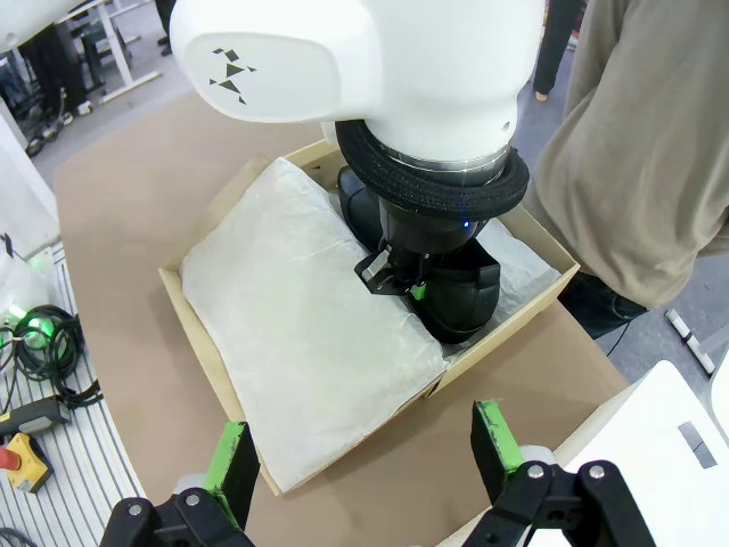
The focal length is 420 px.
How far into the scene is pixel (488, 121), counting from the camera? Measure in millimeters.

It's roughly 180 mm from the lens.

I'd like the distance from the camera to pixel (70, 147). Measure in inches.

That's 76.2 in.

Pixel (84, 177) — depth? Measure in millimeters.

Roughly 756 mm from the viewpoint.

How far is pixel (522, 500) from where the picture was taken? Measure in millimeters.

I'd say 80 mm.

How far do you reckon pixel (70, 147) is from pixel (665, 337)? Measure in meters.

Estimated: 2.983 m.

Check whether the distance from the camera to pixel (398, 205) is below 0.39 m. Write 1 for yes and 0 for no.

1

